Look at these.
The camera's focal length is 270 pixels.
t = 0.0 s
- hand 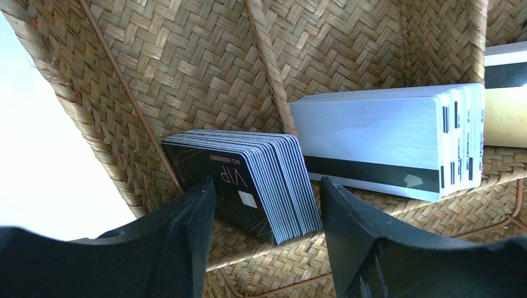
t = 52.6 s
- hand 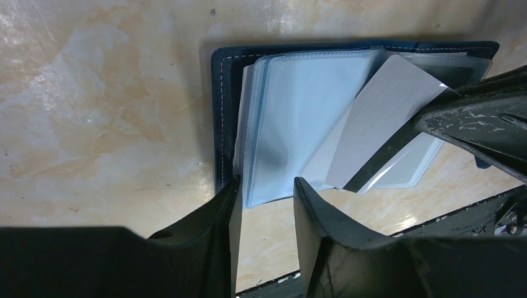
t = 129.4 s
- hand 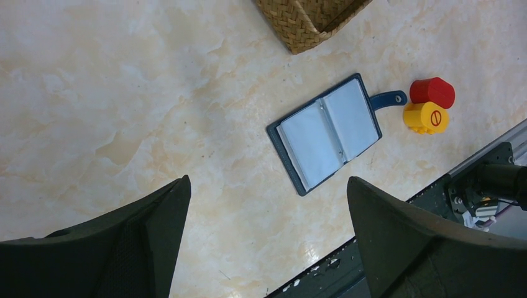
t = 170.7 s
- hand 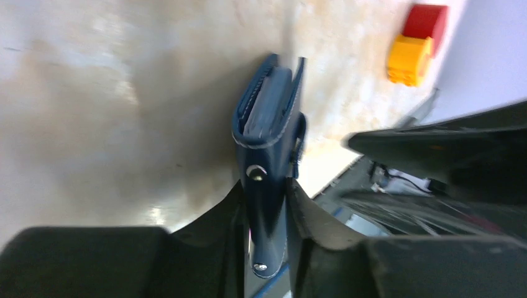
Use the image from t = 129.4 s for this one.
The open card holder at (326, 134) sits 0.35 m from the camera.
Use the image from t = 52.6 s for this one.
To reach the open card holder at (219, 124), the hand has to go left.
